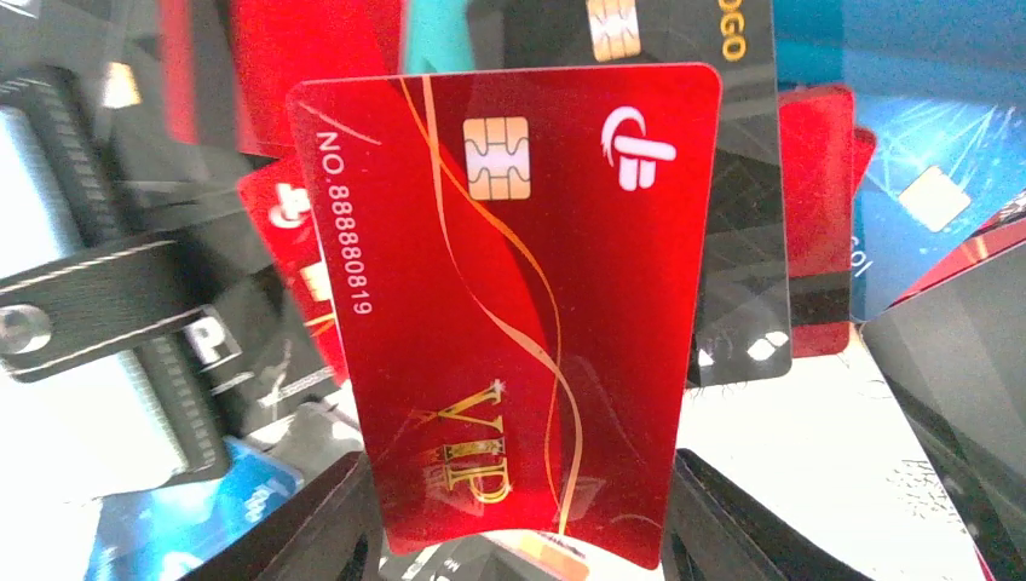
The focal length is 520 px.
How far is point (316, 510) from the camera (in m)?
0.070
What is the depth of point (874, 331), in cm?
11.1
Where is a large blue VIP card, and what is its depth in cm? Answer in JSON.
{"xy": [168, 527], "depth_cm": 14.6}
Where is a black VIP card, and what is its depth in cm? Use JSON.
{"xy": [529, 33], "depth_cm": 9.9}
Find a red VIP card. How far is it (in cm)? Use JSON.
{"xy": [507, 184], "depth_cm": 6.9}
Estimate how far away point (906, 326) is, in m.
0.109
